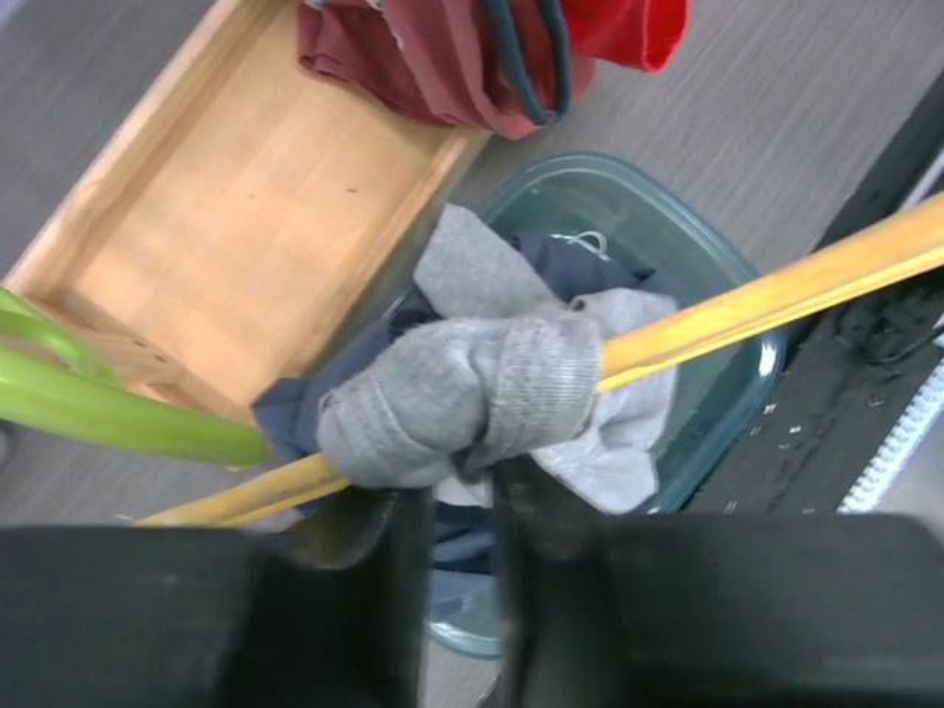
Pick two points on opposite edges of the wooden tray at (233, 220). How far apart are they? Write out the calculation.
Actual span ≈ 23.7 cm
Edge pixels: (125, 121), (356, 299)
Apparent span = sqrt((356 - 125)^2 + (299 - 121)^2) = 292 px
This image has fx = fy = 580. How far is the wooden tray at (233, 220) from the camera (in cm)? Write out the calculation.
Depth = focal length * actual span / apparent span = 580 * 23.7 / 292 = 47.1 cm
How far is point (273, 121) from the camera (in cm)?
50.8
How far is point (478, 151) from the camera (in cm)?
51.0
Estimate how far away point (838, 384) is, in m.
0.50
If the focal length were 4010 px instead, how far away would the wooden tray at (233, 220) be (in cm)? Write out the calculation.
Depth = focal length * actual span / apparent span = 4010 * 23.7 / 292 = 325.5 cm
